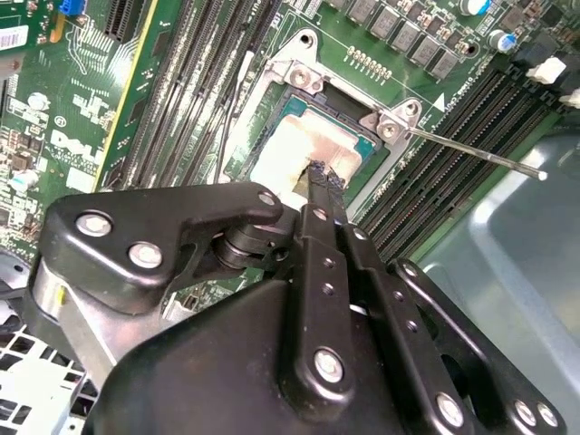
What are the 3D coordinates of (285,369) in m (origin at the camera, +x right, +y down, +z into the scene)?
(0.000, 0.026, 0.062)

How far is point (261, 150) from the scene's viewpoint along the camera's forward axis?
0.171m

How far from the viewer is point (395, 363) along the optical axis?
75 mm

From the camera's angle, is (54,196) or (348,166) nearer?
(348,166)

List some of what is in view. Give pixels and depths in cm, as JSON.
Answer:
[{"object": "cpu", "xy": [294, 150], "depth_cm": 16.6}, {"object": "thin locking lever", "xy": [477, 152], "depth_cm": 12.2}]

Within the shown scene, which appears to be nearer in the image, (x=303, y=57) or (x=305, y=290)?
(x=305, y=290)

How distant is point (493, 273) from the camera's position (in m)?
0.164

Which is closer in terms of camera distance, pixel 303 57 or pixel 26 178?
pixel 303 57

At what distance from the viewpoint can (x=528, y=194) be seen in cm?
16.9

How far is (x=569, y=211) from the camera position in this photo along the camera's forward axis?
5.78 inches

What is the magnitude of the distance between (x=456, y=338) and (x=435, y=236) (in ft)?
0.351

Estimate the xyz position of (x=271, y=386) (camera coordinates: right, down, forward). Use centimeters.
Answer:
(-0.3, 2.9, 6.1)

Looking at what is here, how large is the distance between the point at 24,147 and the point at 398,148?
0.599ft

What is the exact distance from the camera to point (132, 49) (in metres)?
0.151

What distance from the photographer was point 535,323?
13.8 centimetres

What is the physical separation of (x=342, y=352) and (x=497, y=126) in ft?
0.480

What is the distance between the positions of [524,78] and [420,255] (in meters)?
0.101

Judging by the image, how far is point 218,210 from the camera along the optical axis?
0.311 ft
